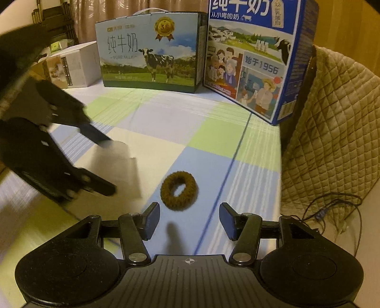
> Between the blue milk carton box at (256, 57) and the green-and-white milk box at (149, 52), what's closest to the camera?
Pretty sure it's the blue milk carton box.
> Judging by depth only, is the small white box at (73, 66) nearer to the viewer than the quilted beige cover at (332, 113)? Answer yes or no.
No.
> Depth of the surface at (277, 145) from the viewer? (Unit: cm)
Its depth is about 28.7cm.
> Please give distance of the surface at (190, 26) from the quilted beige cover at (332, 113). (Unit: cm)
About 39.2cm, straight-line.
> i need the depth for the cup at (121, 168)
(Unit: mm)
242mm from the camera.
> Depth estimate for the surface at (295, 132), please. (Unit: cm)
Its depth is about 39.2cm.
